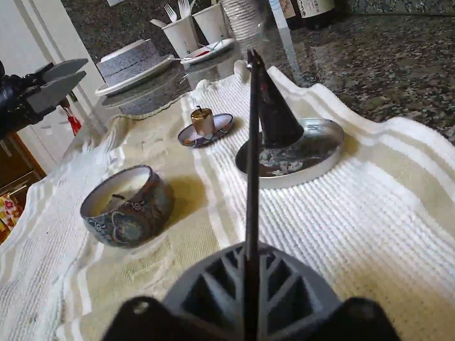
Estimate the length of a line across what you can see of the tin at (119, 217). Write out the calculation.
Real size ≈ 5.9 cm
Opposite edges: (97, 239), (160, 177)
Apparent size = √((160 - 97)² + (239 - 177)²) = 88 px
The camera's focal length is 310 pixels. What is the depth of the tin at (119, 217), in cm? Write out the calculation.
Depth = focal length × real size / apparent size = 310 × 5.9 / 88 = 20.8 cm
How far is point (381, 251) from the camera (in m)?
0.135
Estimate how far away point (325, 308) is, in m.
0.079
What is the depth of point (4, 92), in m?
0.390
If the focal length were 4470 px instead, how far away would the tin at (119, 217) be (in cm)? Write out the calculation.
Depth = focal length × real size / apparent size = 4470 × 5.9 / 88 = 299.7 cm
